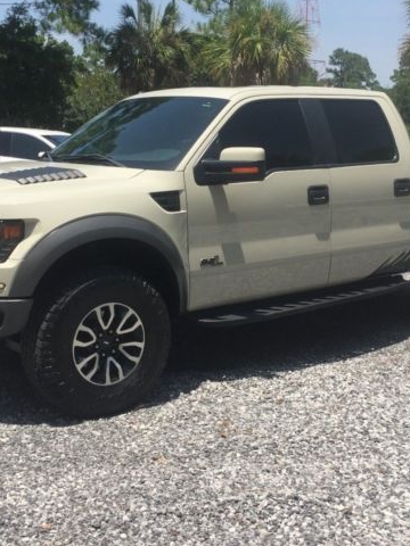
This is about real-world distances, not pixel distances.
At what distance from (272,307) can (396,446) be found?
1296mm

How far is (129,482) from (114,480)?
0.07 m

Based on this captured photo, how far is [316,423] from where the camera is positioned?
4290 mm

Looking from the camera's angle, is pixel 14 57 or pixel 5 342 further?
pixel 14 57

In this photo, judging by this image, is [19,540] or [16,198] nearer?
[19,540]

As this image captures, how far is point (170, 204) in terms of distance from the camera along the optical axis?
14.5ft

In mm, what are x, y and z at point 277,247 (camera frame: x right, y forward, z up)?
(459, 4935, 163)

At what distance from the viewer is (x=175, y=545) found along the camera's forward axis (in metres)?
3.08

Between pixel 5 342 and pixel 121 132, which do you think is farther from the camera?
pixel 121 132

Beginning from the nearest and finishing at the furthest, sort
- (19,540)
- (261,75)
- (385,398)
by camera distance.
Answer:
(19,540) < (385,398) < (261,75)

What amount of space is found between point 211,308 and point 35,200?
1326 mm

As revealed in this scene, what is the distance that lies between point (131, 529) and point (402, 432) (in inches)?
67.5

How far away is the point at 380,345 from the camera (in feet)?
19.3

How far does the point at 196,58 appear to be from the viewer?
23.2 metres

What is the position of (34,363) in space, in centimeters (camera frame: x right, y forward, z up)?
(-88, 400, -47)

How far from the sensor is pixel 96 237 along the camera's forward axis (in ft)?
13.4

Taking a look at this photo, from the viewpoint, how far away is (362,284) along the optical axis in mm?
5626

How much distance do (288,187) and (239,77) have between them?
16.3m

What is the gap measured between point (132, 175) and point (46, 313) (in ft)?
3.18

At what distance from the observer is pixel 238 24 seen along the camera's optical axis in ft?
66.8

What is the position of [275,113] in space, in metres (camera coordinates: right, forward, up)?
(0.46, 5.09, 1.05)

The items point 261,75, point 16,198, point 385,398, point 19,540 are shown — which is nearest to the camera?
point 19,540

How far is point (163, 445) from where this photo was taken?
396 centimetres
